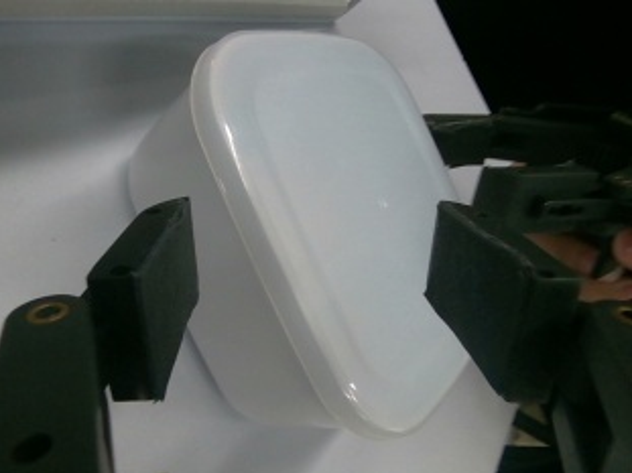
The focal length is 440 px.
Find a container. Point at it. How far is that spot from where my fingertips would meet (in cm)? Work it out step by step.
Where the fingertips would meet: pixel (304, 224), depth ≈ 10.8 cm
Container: pixel (332, 222), depth ≈ 12.9 cm
Forward = object depth - fingertip depth = 12.9 - 10.8 = 2.1 cm
Right of the fingertips ≈ 0.9 cm
Down from the fingertips ≈ -0.2 cm
Straight-line distance = √(forward² + right² + down²) = √(2.1² + 0.9² + (-0.2)²) = 2.3 cm
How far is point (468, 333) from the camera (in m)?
0.091
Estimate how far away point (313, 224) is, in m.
0.124
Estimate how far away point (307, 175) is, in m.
0.128
